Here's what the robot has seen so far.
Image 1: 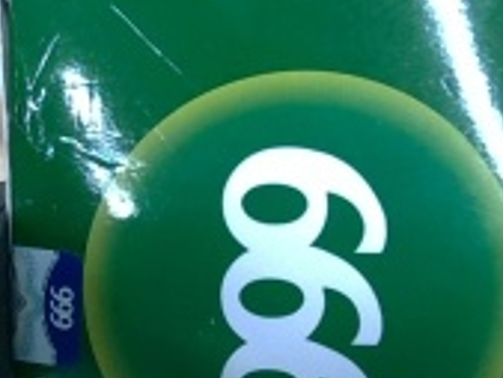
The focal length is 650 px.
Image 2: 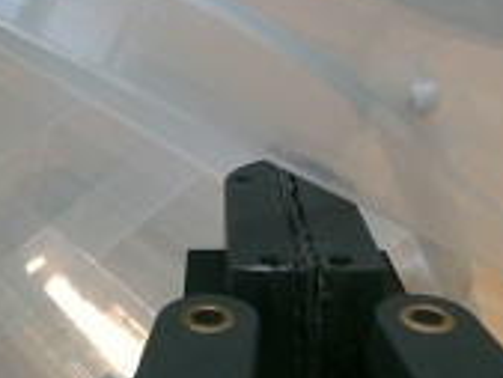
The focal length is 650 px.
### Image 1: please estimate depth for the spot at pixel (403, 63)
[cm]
Approximately 7.7 centimeters.

